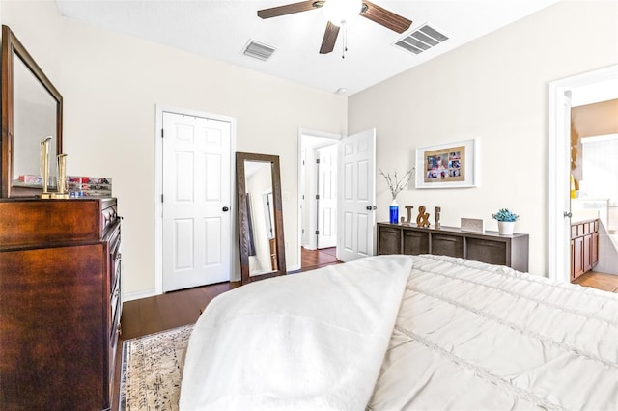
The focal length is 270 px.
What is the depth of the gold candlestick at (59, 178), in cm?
159.3
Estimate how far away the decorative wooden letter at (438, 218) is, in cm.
315.4
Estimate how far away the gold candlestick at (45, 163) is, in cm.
152.3
